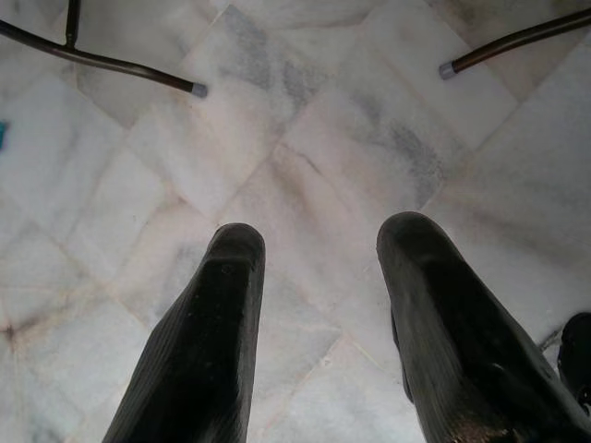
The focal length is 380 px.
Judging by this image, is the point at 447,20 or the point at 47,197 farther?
the point at 47,197

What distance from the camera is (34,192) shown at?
815 mm

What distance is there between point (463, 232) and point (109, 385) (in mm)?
725

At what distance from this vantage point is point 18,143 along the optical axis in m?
0.843

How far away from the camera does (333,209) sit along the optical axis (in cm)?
66.3

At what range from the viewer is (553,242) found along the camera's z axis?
1.957 feet

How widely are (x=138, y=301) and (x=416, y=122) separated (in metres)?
0.618

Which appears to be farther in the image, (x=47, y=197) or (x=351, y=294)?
(x=47, y=197)

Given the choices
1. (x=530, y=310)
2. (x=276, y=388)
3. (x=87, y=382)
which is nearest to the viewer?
(x=530, y=310)

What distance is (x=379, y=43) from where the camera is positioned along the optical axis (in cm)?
66.4

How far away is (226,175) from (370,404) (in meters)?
0.476

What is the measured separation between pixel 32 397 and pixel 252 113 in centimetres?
73.6

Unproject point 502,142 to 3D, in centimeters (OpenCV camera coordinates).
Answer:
(33.6, -13.3, 61.8)

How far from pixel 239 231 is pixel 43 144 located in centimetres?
92.8

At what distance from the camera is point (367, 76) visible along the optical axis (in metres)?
0.665

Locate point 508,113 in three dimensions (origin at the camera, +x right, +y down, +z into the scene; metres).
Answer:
(0.345, -0.182, 0.617)

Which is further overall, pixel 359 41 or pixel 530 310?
pixel 359 41

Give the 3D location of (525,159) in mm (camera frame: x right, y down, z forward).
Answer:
(369, -104, 610)

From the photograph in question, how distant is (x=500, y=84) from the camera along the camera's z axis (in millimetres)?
622

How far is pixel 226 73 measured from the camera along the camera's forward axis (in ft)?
2.362

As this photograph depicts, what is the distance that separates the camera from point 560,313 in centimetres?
58.9

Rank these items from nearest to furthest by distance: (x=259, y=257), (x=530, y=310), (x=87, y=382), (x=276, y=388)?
(x=259, y=257) < (x=530, y=310) < (x=276, y=388) < (x=87, y=382)

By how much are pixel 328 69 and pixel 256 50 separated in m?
0.146
